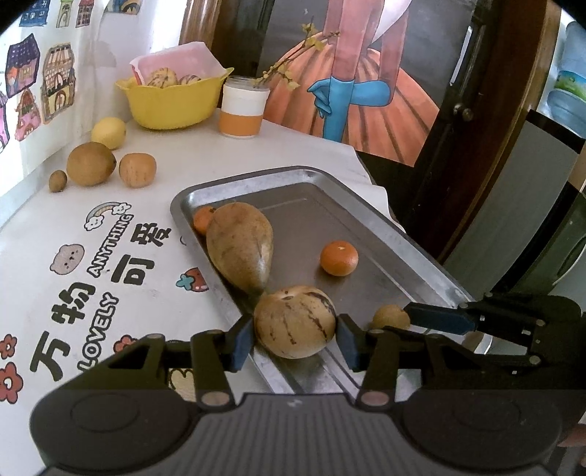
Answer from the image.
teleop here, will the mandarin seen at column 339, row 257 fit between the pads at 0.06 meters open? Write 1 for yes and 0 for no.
1

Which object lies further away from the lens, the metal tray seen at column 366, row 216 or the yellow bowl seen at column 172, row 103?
the yellow bowl

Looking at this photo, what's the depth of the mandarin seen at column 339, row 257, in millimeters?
227 millimeters

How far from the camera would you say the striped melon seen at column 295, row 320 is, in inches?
5.4 inches

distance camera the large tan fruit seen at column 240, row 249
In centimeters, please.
18.6 centimeters

